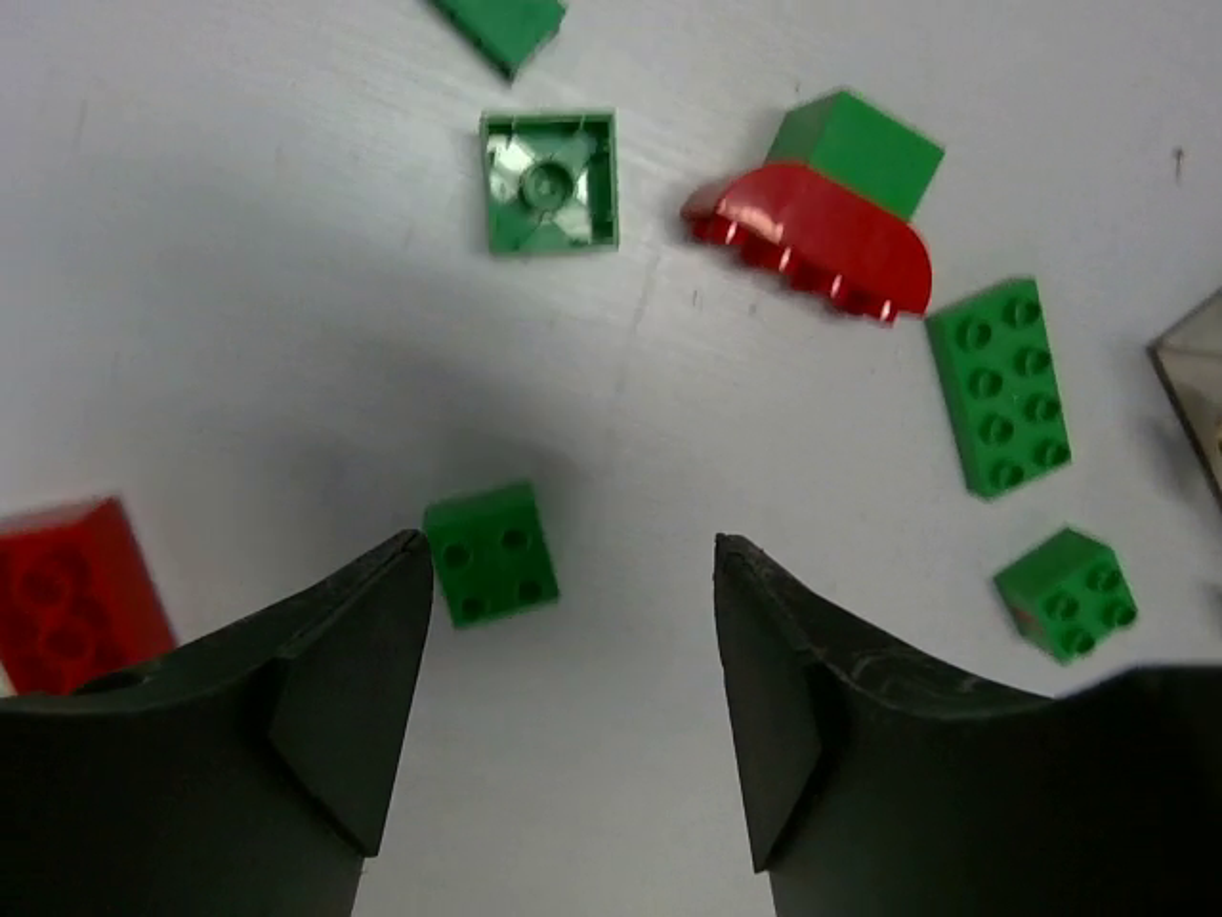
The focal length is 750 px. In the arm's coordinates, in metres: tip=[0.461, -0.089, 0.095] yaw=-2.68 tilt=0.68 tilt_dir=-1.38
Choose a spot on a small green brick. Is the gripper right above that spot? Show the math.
Small green brick: at (485, 535)
Spot straight below the gripper: (524, 456)
Offset right in the image ≈ -0.015 m
Offset up in the image ≈ -0.014 m
Image right, in the arm's axes = (cos(yaw), sin(yaw)) = (cos(-2.68), sin(-2.68)) = (-0.895, -0.445)
Image up, in the arm's axes = (-sin(yaw), cos(yaw)) = (0.445, -0.895)
Move = offset right · image right + offset up · image up = -0.015 · (-0.895, -0.445) + (-0.014) · (0.445, -0.895) = (0.007, 0.019) m
Goal = tip + move = (0.461, -0.089) + (0.007, 0.019) = (0.468, -0.070) m
Distance to move = √(0.007² + 0.019²) = 0.02025 m
Lined up (within 0.02 m)? 0.02025 ≥ 0.02, so no
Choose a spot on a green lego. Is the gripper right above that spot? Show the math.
Green lego: at (990, 339)
Spot straight below the gripper: (524, 456)
Offset right in the image ≈ 0.147 m
Offset up in the image ≈ 0.034 m
Image right, in the arm's axes = (cos(yaw), sin(yaw)) = (cos(-2.68), sin(-2.68)) = (-0.895, -0.445)
Image up, in the arm's axes = (-sin(yaw), cos(yaw)) = (0.445, -0.895)
Move = offset right · image right + offset up · image up = 0.147 · (-0.895, -0.445) + 0.034 · (0.445, -0.895) = (-0.116, -0.096) m
Goal = tip + move = (0.461, -0.089) + (-0.116, -0.096) = (0.345, -0.185) m
Distance to move = √((-0.116)² + (-0.096)²) = 0.151 m
Lined up (within 0.02 m)? 0.151 ≥ 0.02, so no
